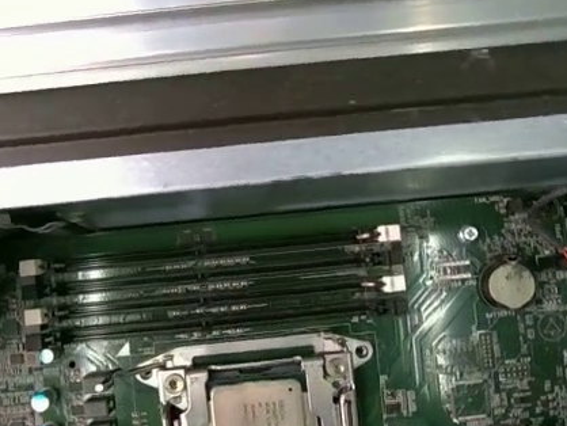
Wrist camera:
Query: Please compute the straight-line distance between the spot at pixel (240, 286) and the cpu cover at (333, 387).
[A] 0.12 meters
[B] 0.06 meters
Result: B
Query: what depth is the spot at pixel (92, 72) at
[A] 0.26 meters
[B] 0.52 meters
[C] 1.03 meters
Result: A
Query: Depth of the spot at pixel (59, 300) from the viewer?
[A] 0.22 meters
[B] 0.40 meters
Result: A
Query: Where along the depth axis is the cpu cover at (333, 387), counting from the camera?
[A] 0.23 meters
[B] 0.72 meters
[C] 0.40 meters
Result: A
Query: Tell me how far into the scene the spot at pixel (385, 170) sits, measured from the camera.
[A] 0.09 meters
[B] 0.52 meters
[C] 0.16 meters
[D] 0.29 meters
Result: A
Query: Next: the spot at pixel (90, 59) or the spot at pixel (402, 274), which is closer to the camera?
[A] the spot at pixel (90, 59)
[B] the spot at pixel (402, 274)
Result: B
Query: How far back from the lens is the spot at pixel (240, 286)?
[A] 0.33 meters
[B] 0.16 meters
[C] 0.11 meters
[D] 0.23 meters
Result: D
